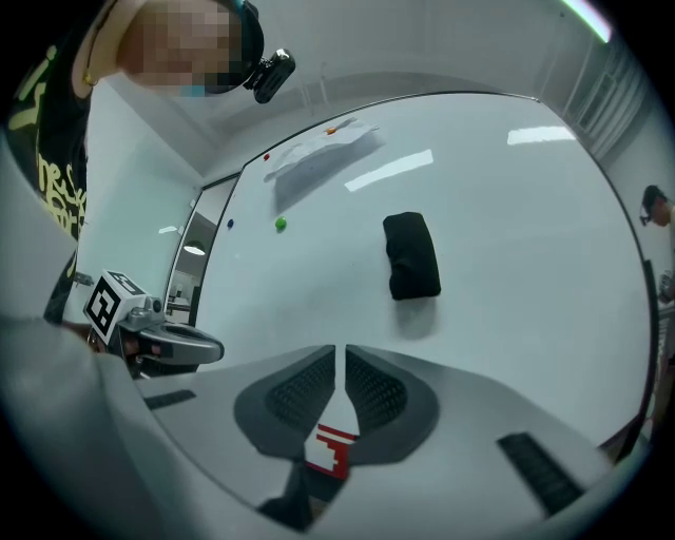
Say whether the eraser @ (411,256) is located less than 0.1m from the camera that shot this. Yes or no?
no
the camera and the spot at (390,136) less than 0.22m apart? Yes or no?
no
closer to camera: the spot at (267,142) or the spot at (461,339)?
spot at (461,339)
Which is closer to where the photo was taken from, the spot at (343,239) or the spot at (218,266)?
spot at (343,239)
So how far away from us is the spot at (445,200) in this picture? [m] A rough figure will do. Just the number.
0.21
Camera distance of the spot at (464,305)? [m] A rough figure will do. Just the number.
0.16
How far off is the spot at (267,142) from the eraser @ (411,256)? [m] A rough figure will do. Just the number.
2.11
